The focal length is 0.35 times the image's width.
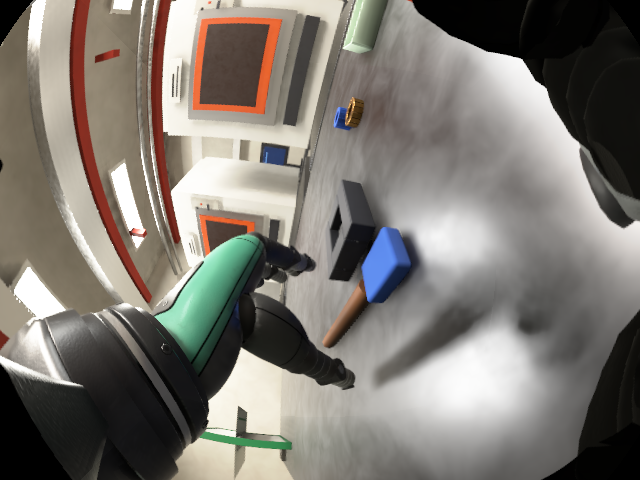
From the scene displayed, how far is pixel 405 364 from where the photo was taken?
0.113 metres

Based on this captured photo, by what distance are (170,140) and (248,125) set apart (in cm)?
419.0

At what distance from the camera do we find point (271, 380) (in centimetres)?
339.0

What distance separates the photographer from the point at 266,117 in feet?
3.931

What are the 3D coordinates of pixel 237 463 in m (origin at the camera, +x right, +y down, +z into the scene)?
(-0.256, 0.693, 0.418)

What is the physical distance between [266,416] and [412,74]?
4230 millimetres

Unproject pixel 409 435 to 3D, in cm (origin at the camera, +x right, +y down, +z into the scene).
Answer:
(5.0, 10.9, 8.5)

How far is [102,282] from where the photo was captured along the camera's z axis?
6.632 ft

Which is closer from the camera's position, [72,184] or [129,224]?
[72,184]

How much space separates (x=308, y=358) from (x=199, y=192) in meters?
1.782

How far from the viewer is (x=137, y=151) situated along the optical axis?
3.002 meters

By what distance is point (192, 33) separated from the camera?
2.517 feet

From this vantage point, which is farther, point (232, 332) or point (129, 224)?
point (129, 224)

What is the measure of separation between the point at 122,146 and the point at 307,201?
3939 mm

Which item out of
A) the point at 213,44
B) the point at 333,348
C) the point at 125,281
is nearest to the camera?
the point at 333,348

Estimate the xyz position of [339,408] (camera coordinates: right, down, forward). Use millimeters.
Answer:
(21, 181, 194)

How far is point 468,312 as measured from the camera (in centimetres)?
7.8

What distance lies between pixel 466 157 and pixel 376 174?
120 millimetres

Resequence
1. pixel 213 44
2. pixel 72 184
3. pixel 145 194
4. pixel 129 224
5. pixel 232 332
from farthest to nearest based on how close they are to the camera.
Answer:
1. pixel 145 194
2. pixel 129 224
3. pixel 72 184
4. pixel 213 44
5. pixel 232 332

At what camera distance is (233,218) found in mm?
1708

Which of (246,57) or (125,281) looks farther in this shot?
(125,281)

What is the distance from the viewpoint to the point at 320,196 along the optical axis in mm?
548

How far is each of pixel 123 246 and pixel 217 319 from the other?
412.0 centimetres
